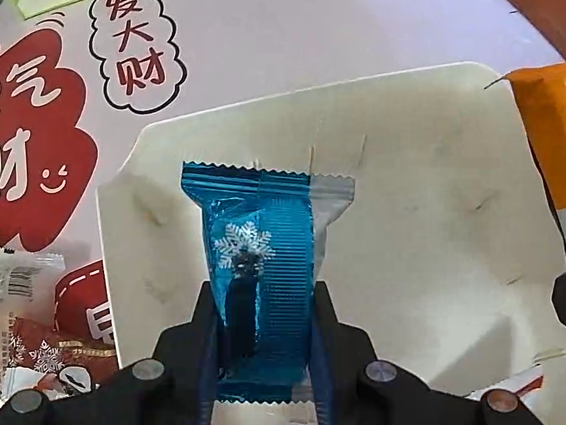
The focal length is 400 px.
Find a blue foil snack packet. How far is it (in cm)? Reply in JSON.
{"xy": [264, 220], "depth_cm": 10.6}
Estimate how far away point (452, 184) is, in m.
0.273
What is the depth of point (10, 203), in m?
0.288
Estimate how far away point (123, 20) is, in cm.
37.9
